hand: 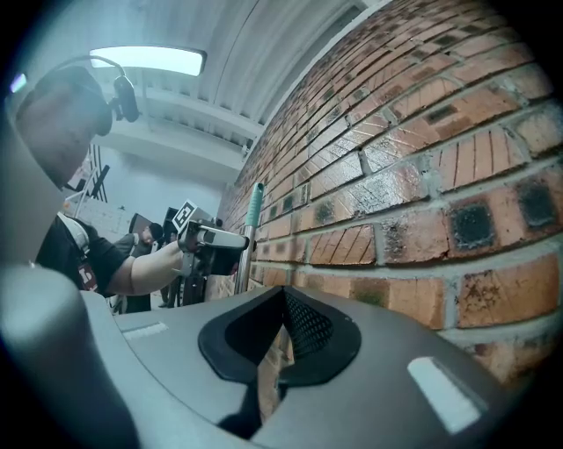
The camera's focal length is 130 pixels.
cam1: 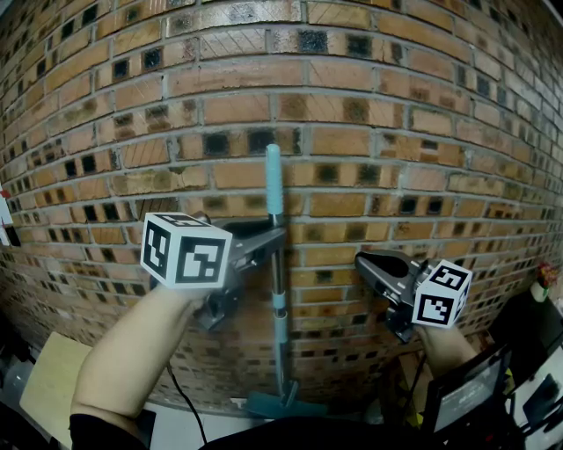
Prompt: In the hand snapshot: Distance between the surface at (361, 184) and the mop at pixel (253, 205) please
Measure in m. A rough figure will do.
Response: 0.19

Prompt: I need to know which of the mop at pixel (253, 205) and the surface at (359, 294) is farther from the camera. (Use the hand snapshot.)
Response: mop at pixel (253, 205)

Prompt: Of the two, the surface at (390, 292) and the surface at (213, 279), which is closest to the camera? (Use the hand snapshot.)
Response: surface at (390, 292)

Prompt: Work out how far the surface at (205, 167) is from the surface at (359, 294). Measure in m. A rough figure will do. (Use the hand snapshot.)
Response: 2.00

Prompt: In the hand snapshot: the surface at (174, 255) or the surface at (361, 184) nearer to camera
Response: surface at (361, 184)

